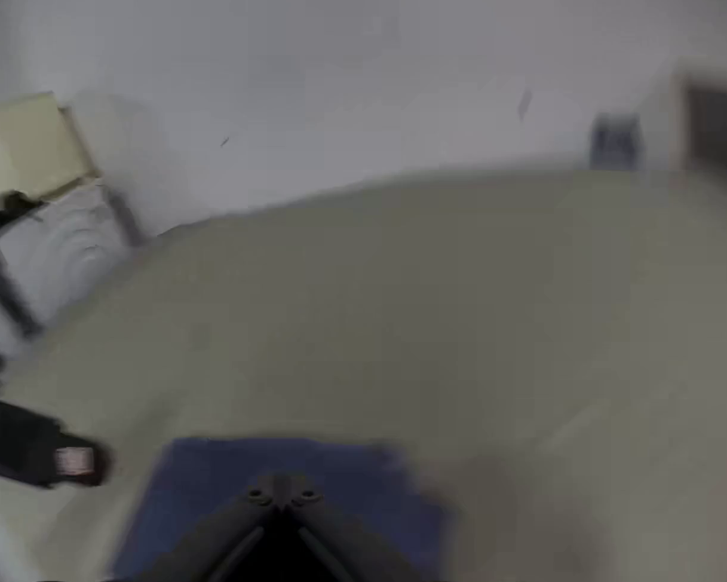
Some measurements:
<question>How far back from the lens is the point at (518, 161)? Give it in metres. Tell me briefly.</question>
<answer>The estimated depth of the point at (518, 161) from the camera is 0.563 metres.</answer>
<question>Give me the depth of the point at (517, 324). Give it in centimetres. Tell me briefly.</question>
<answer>From the lens, the point at (517, 324) is about 28.1 centimetres away.</answer>
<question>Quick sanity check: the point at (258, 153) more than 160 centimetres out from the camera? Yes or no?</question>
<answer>no</answer>
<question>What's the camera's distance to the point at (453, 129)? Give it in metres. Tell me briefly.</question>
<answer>The camera is separated from the point at (453, 129) by 0.778 metres.</answer>
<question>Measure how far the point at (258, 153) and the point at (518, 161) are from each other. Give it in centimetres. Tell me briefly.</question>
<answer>The point at (258, 153) and the point at (518, 161) sit about 62.7 centimetres from each other.</answer>
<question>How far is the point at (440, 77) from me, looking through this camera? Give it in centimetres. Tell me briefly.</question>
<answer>From the viewpoint of this photo, the point at (440, 77) is 71.1 centimetres away.</answer>
